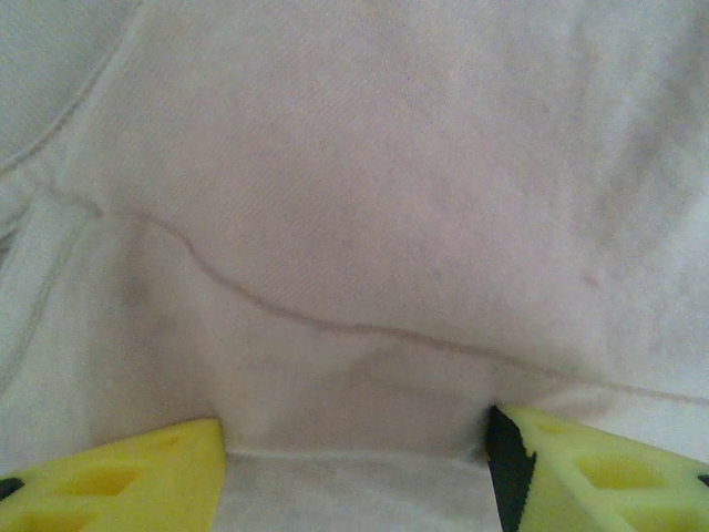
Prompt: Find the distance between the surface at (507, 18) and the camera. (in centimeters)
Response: 7.0

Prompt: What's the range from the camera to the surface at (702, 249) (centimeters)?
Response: 8.2

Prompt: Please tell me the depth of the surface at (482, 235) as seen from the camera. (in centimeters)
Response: 8.2

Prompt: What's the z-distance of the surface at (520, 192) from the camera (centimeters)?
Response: 7.9

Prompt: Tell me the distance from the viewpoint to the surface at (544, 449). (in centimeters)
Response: 6.7

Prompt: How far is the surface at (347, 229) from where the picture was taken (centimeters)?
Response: 8.2

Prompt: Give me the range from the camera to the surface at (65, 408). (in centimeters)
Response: 9.2

